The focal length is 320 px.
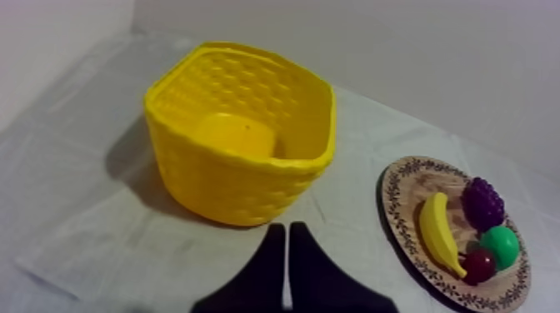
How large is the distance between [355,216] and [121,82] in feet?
1.37

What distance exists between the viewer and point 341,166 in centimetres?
48.4

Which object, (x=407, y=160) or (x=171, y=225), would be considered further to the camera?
(x=407, y=160)

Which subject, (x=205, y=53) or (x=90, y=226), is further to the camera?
(x=205, y=53)

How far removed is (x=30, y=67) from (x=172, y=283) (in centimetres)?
37.6

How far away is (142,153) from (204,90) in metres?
0.12

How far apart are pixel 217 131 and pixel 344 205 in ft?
0.66

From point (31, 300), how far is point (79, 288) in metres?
0.05

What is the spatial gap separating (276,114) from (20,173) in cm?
36.5

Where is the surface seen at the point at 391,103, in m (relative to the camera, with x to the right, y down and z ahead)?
(0.250, -0.126, 0.688)

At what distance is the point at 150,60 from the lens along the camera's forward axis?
55.2cm

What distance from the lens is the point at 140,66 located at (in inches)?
20.82

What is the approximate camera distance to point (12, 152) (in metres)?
0.31

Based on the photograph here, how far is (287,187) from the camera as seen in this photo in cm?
29.5

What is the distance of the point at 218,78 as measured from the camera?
44.5cm

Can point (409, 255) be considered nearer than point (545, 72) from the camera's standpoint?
Yes

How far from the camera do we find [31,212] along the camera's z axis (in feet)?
0.87

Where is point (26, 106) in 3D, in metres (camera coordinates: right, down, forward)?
(-0.374, -0.079, 0.363)

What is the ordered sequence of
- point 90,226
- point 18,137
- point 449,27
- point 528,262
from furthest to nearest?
point 449,27
point 528,262
point 18,137
point 90,226

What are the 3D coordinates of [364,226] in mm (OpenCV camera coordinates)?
(109, 86, 400)

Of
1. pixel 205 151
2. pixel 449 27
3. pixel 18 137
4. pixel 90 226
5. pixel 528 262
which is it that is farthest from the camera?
pixel 449 27

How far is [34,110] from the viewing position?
0.37 m

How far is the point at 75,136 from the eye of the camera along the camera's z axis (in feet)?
1.19
